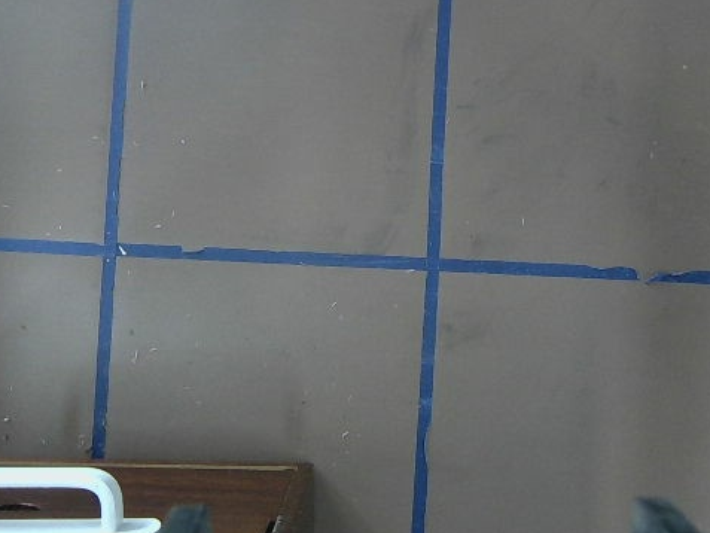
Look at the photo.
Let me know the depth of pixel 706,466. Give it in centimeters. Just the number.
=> 51.1
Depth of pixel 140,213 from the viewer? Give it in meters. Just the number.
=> 0.525
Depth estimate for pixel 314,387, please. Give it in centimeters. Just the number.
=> 52.0
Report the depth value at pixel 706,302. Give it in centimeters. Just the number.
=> 51.3
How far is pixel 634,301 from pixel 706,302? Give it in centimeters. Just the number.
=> 5.3
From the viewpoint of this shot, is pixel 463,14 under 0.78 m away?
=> Yes
